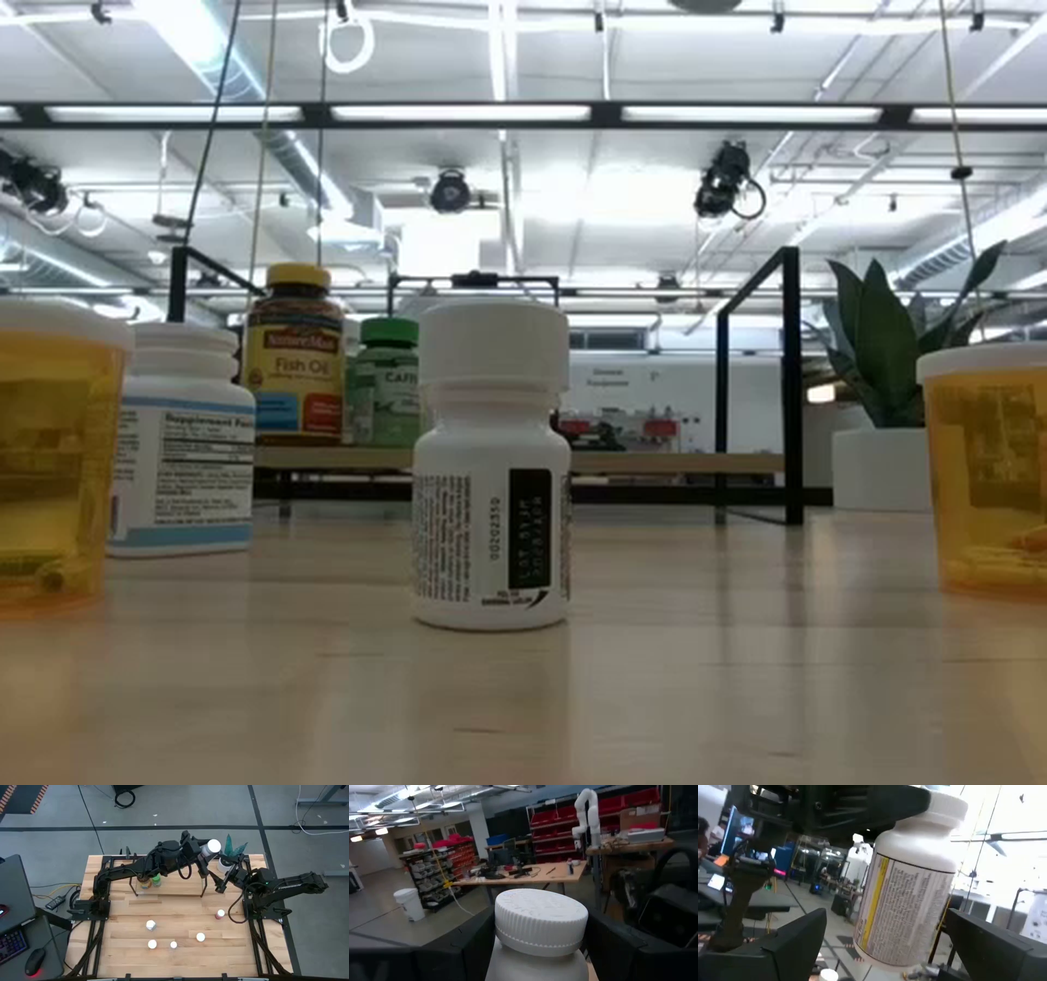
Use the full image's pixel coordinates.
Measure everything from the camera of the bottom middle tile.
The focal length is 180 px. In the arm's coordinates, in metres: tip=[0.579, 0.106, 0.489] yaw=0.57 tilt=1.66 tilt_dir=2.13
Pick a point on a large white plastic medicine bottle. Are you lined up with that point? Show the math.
Large white plastic medicine bottle: pixel (540, 928)
Where the gripper would land if lowered straight down: (540, 915)
Offset right in the picture ≈ -0.002 m
Offset up in the picture ≈ -0.033 m
Picture right, in the arm's axes = (cos(yaw), sin(yaw)) = (cos(0.57), sin(0.57)) = (0.842, 0.540)
Picture up, in the arm's axes = (-sin(yaw), cos(yaw)) = (-0.540, 0.842)
Move = offset right × picture right + offset up × picture up = -0.002 × (0.842, 0.540) + (-0.033) × (-0.540, 0.842) = (0.016, -0.029) m
Target = tip + move = (0.579, 0.106) + (0.016, -0.029) = (0.595, 0.077) m
Distance to move = √(0.016² + (-0.029)²) = 0.033 m
Lined up (within 0.02 m)? 0.033 ≥ 0.02, so no
